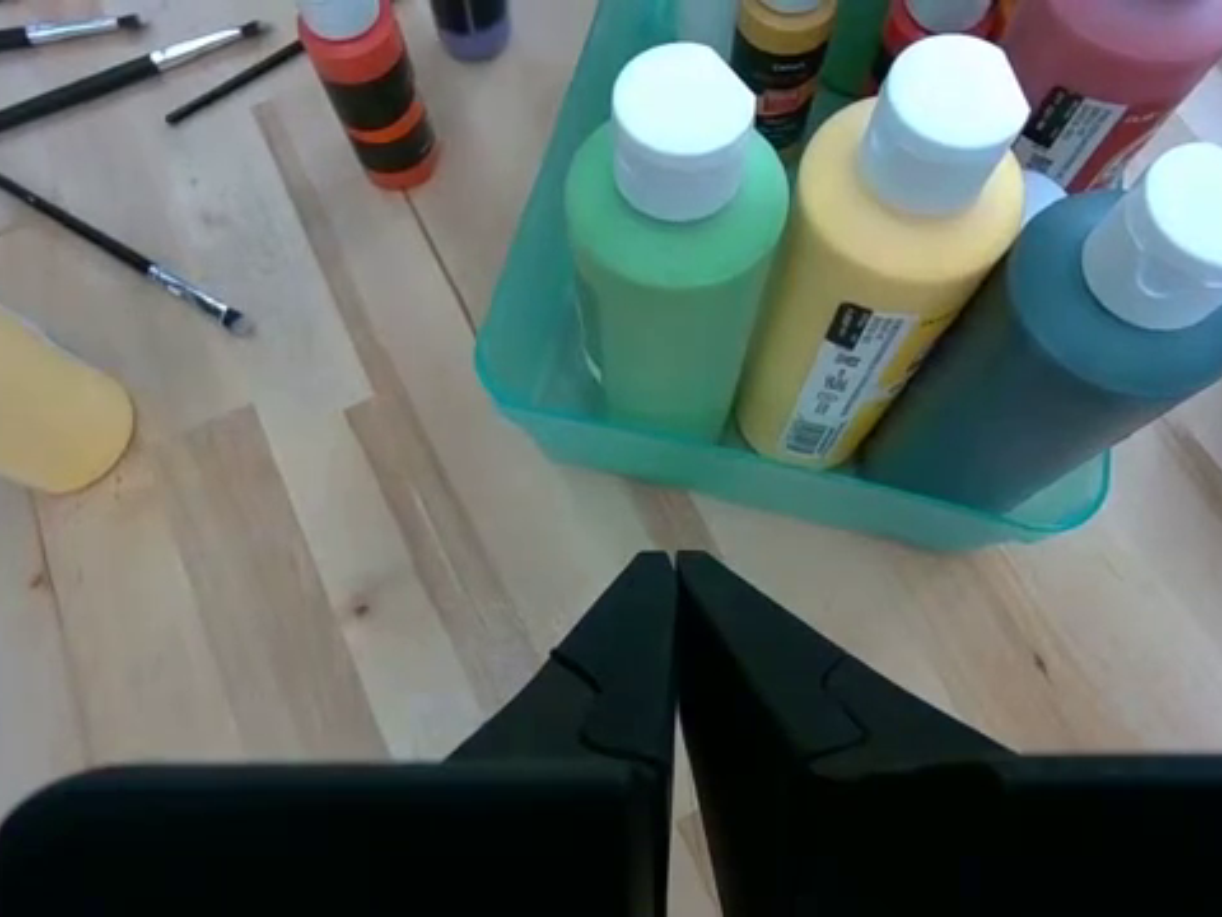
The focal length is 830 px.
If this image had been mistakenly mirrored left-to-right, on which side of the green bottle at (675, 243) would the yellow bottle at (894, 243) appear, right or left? Left.
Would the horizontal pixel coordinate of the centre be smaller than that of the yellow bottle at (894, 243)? Yes.
